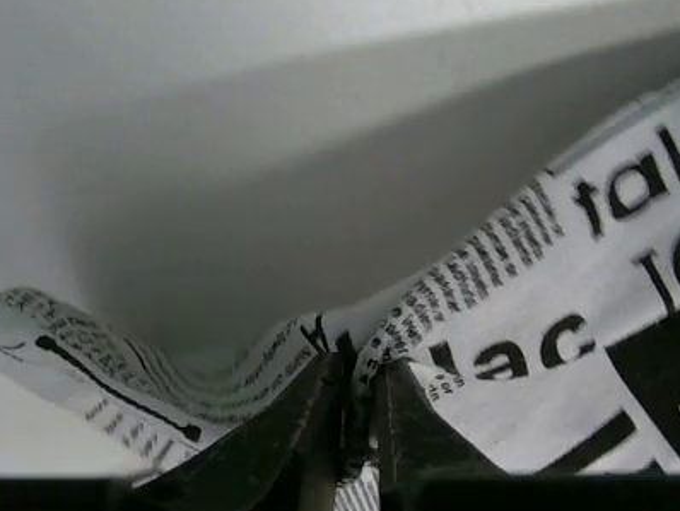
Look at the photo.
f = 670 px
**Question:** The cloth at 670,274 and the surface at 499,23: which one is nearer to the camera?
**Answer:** the cloth at 670,274

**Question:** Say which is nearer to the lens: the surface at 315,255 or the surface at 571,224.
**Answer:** the surface at 571,224

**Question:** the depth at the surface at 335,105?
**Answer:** around 17.9 centimeters

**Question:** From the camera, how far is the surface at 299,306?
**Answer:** around 22.3 centimeters

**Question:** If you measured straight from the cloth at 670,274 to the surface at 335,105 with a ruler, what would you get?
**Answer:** around 9.2 centimeters

